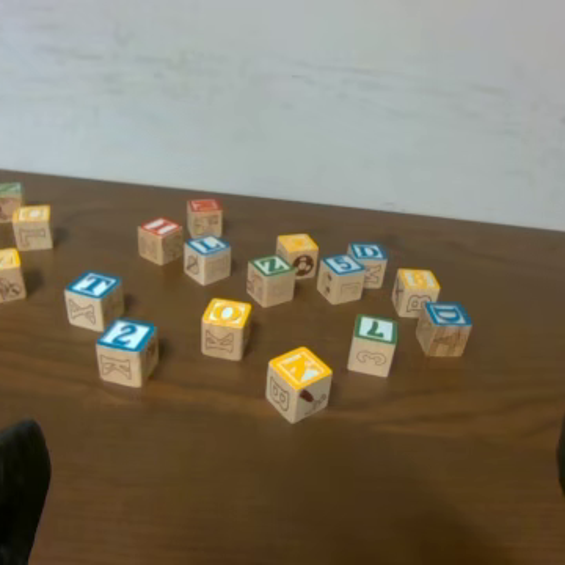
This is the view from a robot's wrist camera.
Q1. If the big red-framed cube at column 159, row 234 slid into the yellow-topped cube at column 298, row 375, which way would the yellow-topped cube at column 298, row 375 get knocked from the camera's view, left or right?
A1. right

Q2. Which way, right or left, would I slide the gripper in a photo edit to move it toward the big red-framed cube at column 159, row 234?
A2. left

